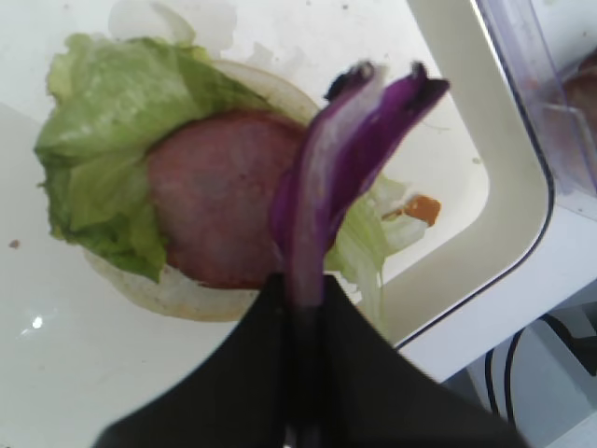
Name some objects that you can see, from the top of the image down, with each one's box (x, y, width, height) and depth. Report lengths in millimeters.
clear plastic container: [477, 0, 120, 218]; 172 mm
white plastic tray: [0, 0, 548, 448]; 178 mm
green lettuce leaf: [35, 35, 236, 246]; 115 mm
round bread slice: [85, 61, 233, 261]; 164 mm
pink ham slice: [148, 111, 157, 177]; 138 mm
green lettuce leaf: [325, 174, 102, 161]; 154 mm
orange food crumb: [403, 194, 38, 33]; 185 mm

